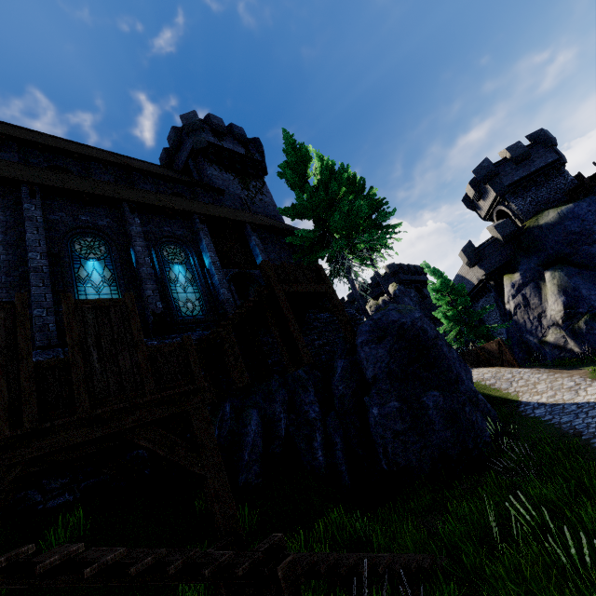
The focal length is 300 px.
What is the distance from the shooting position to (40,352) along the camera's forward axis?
7715 mm

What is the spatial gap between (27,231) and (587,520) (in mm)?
14983

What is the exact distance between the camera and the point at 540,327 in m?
21.7

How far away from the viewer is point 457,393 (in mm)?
11336

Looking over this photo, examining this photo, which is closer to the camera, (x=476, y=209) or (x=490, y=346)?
(x=490, y=346)

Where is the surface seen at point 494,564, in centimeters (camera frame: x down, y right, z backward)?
(419, 309, -468)

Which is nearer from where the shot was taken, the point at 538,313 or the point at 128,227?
the point at 128,227

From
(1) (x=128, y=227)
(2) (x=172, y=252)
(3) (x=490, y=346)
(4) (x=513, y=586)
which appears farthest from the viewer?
(3) (x=490, y=346)

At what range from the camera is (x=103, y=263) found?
10.6 metres

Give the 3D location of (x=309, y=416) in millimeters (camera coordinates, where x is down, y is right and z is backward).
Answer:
(4084, 400, -10250)

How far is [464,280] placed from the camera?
33562 mm

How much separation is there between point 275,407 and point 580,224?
26.0 m

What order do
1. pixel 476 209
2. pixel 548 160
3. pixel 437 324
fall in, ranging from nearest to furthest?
pixel 548 160, pixel 476 209, pixel 437 324

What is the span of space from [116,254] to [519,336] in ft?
94.9

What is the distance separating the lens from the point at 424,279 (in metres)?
48.1

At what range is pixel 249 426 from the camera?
8.27m

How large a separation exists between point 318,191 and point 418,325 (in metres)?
8.65

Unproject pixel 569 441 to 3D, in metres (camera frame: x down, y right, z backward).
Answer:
(4.33, 8.16, -8.96)

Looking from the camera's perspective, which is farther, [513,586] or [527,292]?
[527,292]

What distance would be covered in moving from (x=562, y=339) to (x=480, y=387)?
7906mm

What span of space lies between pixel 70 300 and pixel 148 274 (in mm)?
5790

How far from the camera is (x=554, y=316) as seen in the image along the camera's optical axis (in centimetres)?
2077

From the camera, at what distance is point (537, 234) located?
2383 centimetres
